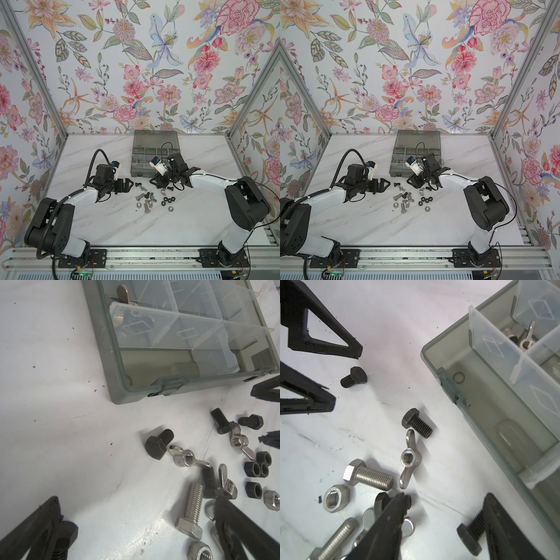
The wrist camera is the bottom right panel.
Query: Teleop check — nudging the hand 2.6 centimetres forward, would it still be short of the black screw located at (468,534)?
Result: No.
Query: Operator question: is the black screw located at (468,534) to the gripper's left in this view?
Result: No.
